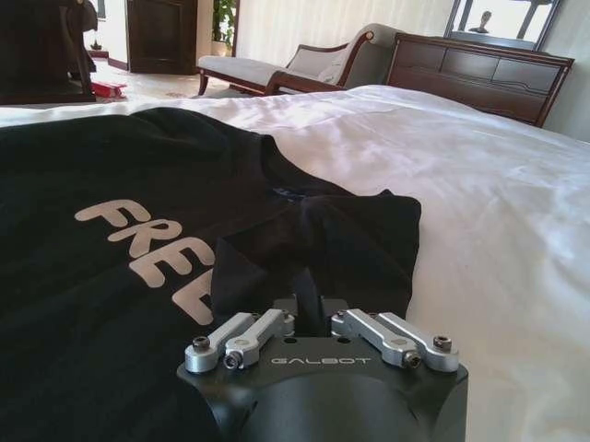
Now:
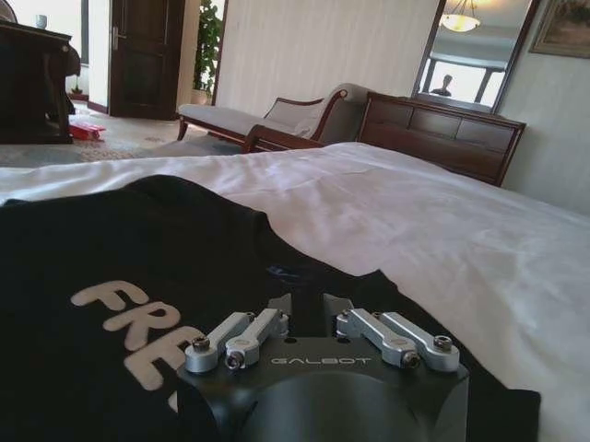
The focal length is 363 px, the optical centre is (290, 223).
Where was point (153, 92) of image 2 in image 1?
[172, 45]
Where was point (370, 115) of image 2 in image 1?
[398, 58]
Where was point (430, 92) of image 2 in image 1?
[466, 30]
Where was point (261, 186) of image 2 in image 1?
[279, 124]
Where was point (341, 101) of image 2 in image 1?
[367, 44]
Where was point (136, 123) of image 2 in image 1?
[157, 79]
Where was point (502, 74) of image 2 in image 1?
[549, 6]
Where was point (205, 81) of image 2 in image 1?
[224, 31]
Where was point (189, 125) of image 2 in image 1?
[210, 79]
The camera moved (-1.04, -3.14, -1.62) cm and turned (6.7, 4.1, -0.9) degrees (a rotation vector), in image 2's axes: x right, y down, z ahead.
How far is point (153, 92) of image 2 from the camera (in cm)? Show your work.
Same point in image 1: (172, 45)
Lens distortion: small
Without the rotation = (172, 45) rotated by (-6.7, -4.1, 0.9) degrees = (152, 89)
Disparity in y = 89 - 92 = -3 px, too small to triangulate
Estimated depth ≈ 461.0 cm
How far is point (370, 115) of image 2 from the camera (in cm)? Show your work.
Same point in image 1: (398, 58)
Lens distortion: small
Without the rotation = (398, 58) rotated by (-6.7, -4.1, 0.9) degrees = (368, 111)
Disparity in y = 111 - 115 = -4 px, too small to triangulate
Estimated depth ≈ 291.9 cm
